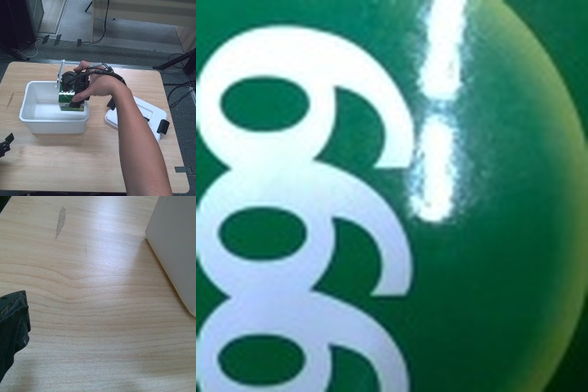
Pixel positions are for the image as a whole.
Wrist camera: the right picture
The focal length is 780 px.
The surface at x=411, y=219 sits 3.1 inches from the camera.
The green box at pixel x=286, y=151 has a depth from the camera of 2.9 inches.
distance from the surface at x=379, y=368 to the surface at x=411, y=219 is roughly 0.6 inches
In this image, the depth of the surface at x=215, y=290 is roughly 2.9 inches.
The surface at x=276, y=350 is at a depth of 3.0 inches.
